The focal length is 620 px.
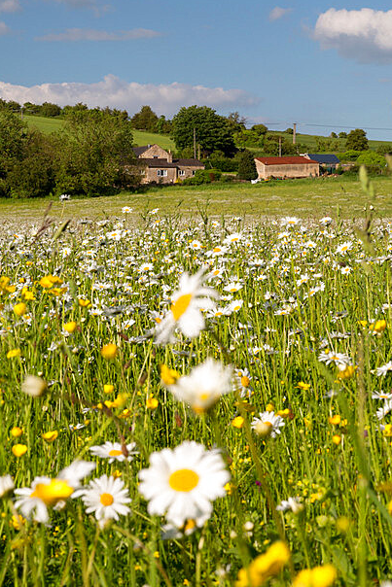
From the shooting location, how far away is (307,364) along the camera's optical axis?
3290 mm

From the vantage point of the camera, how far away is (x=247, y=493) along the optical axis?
209cm

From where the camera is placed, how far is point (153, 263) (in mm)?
5048

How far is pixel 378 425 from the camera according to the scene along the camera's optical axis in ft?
7.70

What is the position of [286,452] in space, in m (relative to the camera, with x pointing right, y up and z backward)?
(0.33, -0.57, -2.23)

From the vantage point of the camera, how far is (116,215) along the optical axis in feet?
48.5

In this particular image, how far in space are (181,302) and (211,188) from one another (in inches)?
1544

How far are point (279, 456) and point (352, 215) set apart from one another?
11035mm

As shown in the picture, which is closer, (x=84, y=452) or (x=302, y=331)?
(x=84, y=452)

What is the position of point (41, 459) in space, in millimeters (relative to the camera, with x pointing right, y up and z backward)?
(-515, -552, -2050)

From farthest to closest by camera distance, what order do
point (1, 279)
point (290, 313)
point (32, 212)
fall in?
point (32, 212) → point (290, 313) → point (1, 279)

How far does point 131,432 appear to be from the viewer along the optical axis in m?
1.99

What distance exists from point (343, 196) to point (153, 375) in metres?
22.8

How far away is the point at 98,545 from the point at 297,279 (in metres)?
3.34

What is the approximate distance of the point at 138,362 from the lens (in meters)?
3.51

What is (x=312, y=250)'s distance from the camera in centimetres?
630

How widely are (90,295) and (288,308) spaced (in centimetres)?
139

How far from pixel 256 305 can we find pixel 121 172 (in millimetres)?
44510

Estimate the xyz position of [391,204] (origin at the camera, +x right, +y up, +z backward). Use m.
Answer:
(0.77, 0.35, -2.48)

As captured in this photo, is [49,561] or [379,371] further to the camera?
[379,371]

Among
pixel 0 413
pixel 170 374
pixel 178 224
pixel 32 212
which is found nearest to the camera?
pixel 170 374

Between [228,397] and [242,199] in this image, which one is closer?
[228,397]

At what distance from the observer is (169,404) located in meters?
2.85
